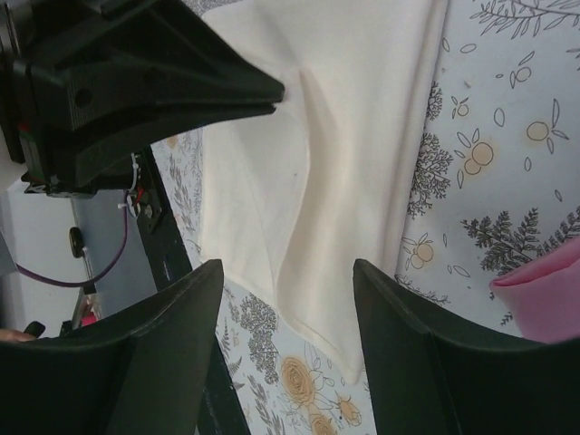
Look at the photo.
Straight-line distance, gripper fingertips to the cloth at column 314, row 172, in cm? Roughly 12.1 centimetres
